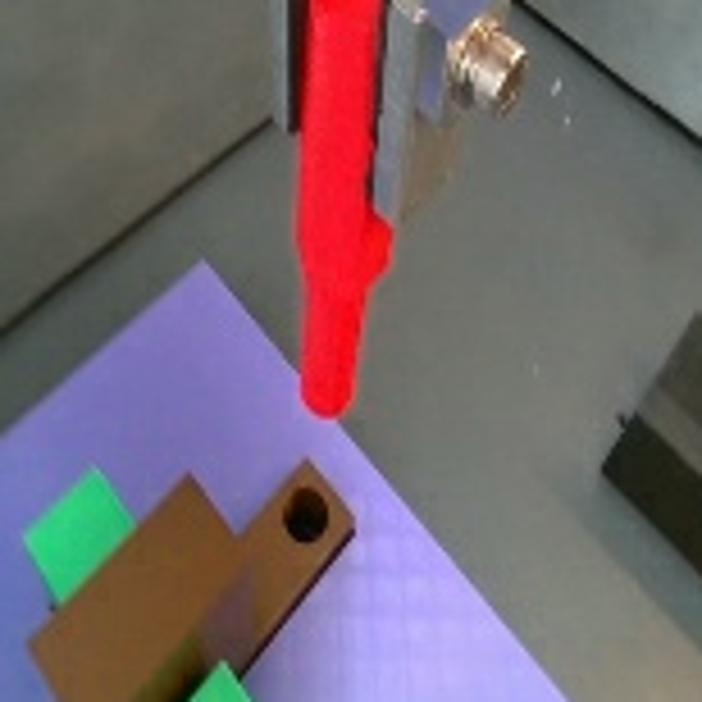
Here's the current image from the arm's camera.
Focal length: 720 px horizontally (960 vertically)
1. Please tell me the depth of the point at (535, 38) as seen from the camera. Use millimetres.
About 569 millimetres.
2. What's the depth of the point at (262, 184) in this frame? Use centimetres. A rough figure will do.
About 47 centimetres.
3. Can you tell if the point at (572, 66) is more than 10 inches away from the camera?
yes
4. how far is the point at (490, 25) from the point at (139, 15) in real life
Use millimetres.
358 millimetres
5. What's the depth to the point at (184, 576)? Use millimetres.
215 millimetres, roughly.
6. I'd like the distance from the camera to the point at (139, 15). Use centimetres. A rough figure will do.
It's roughly 42 centimetres from the lens.
